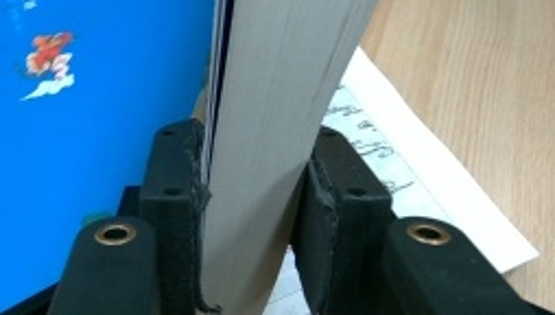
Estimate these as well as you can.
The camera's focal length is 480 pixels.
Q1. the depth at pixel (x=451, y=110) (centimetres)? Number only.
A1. 21.2

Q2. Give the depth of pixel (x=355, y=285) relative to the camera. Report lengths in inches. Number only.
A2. 3.3

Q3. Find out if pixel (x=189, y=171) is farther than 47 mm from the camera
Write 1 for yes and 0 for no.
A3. 1

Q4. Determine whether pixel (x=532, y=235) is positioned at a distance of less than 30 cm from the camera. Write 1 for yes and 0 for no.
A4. 1

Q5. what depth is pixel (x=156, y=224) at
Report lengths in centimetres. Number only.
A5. 7.7

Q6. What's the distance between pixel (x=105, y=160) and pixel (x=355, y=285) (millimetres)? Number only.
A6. 116

